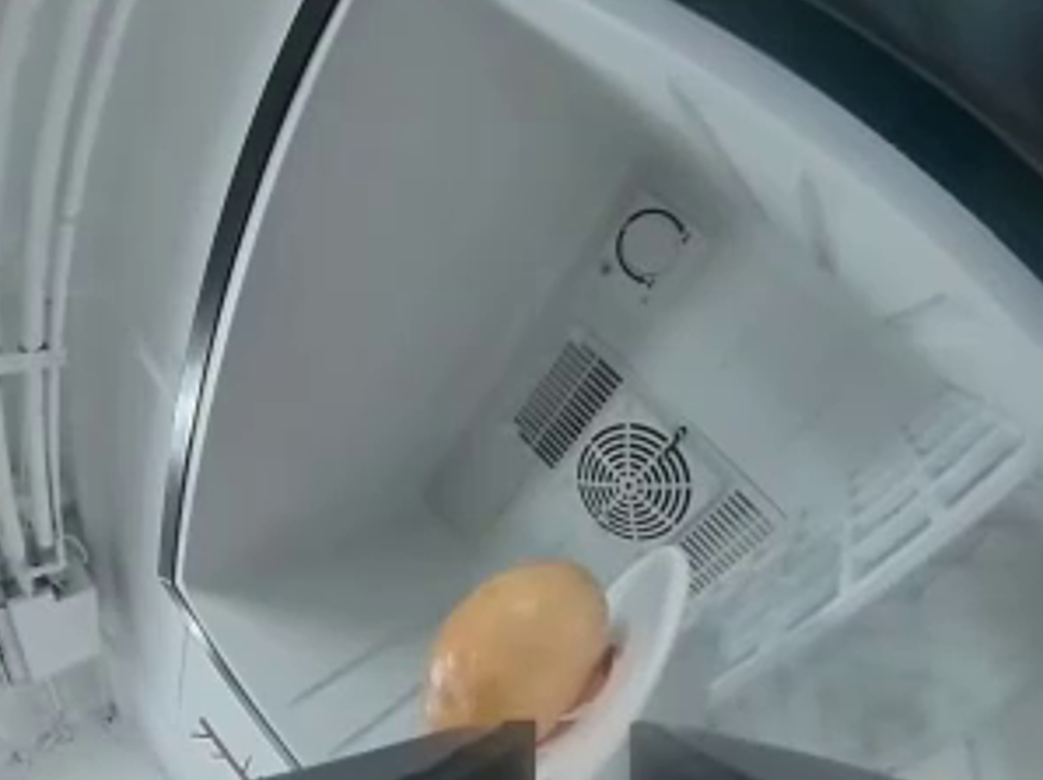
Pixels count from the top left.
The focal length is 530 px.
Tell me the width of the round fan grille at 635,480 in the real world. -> approx. 3.1 inches
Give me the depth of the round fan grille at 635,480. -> approx. 13.9 inches
